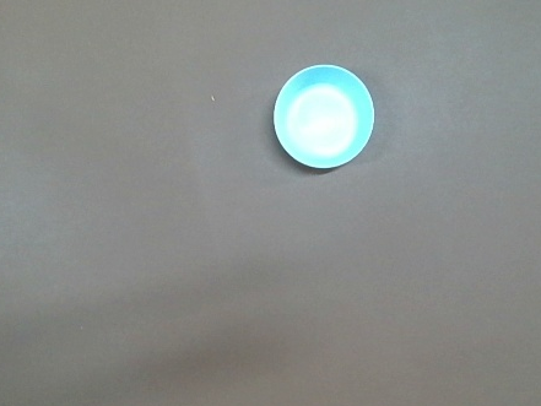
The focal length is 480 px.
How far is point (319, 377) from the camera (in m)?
0.656
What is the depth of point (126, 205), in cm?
62.5
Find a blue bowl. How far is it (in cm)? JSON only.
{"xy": [324, 112], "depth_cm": 60.2}
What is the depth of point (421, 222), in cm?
62.2
